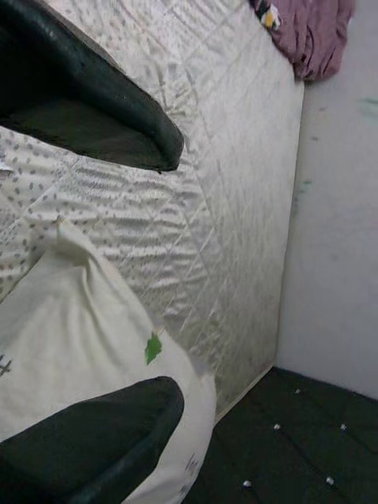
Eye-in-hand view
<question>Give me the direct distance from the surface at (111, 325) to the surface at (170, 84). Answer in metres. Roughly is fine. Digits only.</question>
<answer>0.49</answer>
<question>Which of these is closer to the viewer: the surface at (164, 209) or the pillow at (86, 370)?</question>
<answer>pillow at (86, 370)</answer>
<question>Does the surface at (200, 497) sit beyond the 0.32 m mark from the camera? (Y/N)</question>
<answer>Y</answer>
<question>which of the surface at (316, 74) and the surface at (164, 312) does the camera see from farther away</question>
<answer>surface at (316, 74)</answer>
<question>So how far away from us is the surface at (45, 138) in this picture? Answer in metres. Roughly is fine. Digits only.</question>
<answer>0.08</answer>
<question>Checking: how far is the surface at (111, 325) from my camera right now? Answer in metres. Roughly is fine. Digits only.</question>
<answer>0.40</answer>
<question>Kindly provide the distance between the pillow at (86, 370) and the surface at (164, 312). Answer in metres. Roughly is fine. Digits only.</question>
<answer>0.35</answer>
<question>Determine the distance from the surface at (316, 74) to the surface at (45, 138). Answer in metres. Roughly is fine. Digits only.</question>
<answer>1.42</answer>
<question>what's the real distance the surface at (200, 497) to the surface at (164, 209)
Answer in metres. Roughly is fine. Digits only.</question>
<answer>0.68</answer>
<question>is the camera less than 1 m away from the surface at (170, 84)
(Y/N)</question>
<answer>Y</answer>
